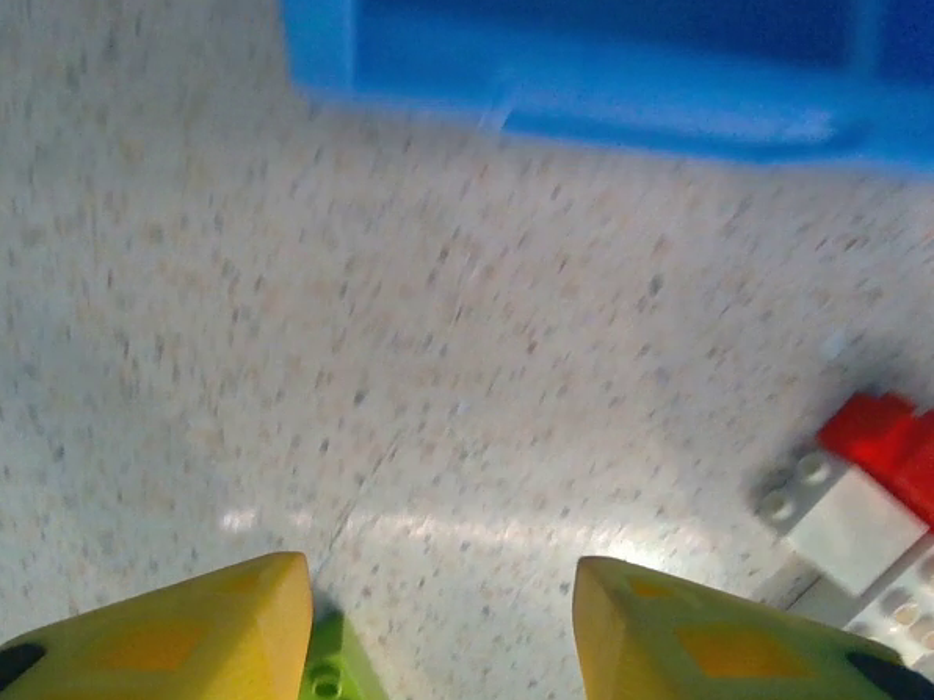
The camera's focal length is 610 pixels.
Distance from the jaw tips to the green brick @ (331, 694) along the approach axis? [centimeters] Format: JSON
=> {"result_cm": 5.3}
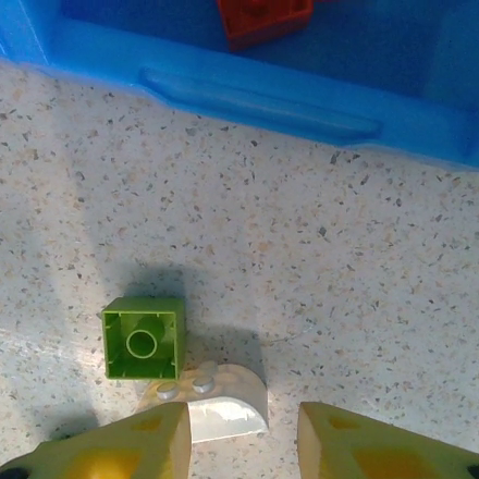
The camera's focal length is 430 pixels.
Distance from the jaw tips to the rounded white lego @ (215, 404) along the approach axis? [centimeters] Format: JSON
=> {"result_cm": 6.3}
